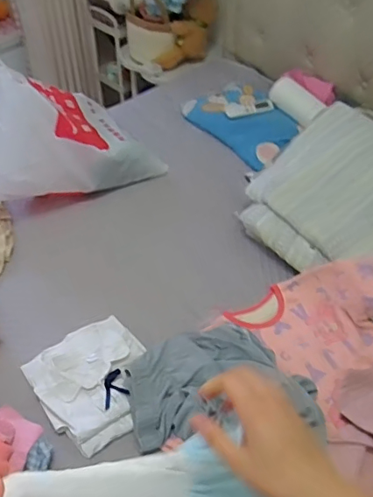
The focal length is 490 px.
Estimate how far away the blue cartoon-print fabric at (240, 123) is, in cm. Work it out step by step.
Opposite edges: (191, 100), (270, 160)
Real size ≈ 30.7 cm
Size in the image = √((270 - 191)² + (160 - 100)²) = 99 px
Depth = focal length × real size / size in the image = 490 × 30.7 / 99 = 151.9 cm
